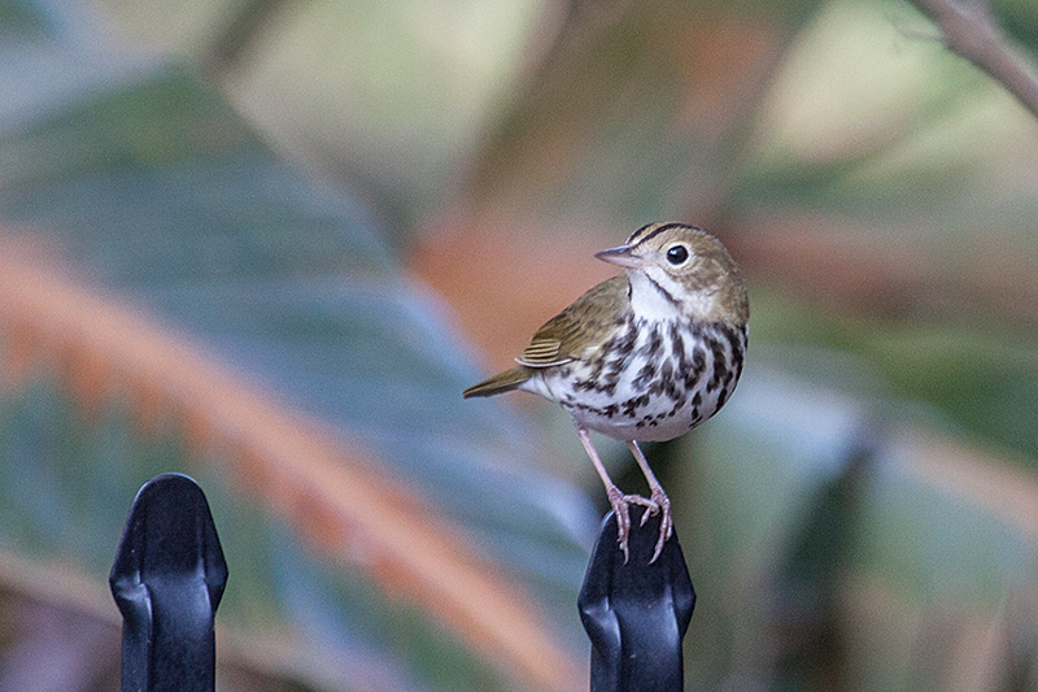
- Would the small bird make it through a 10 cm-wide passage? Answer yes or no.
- yes
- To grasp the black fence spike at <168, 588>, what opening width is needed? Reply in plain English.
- Approximately 2.6 cm.
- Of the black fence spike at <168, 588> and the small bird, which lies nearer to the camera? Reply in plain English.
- Closer: the black fence spike
